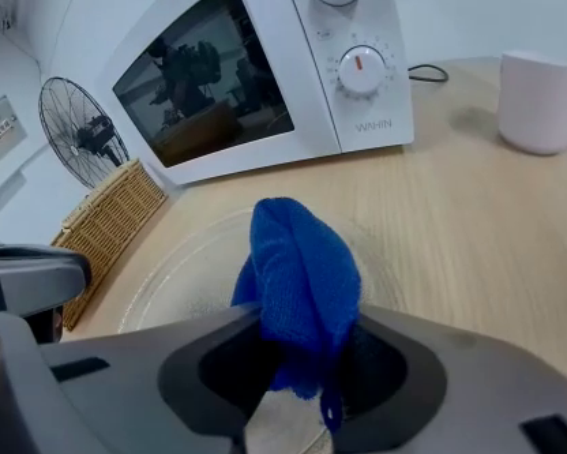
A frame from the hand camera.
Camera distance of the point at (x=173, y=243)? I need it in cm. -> approx. 26.7 cm
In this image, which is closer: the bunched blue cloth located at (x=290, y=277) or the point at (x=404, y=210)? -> the bunched blue cloth located at (x=290, y=277)
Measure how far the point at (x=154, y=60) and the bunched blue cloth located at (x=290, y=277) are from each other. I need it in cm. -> approx. 30.1 cm
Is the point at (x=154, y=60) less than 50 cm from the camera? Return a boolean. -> true
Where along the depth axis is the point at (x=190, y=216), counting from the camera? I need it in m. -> approx. 0.299 m
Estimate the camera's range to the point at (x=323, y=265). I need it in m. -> approx. 0.096 m
